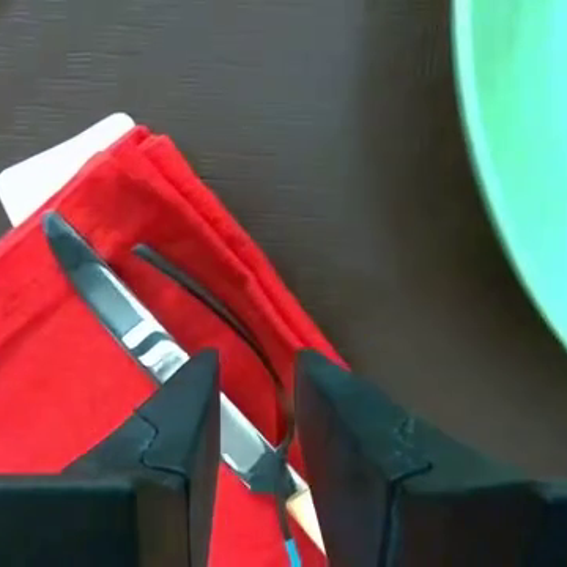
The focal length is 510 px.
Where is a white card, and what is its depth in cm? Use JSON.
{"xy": [63, 158], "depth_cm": 15.4}
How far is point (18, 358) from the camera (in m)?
0.15
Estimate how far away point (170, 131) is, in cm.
15.4
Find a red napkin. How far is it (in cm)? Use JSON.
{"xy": [10, 363], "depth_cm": 15.1}
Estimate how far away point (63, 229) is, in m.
0.14
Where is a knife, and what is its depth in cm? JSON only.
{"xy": [111, 300], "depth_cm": 14.3}
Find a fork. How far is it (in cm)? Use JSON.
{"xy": [199, 300], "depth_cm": 14.4}
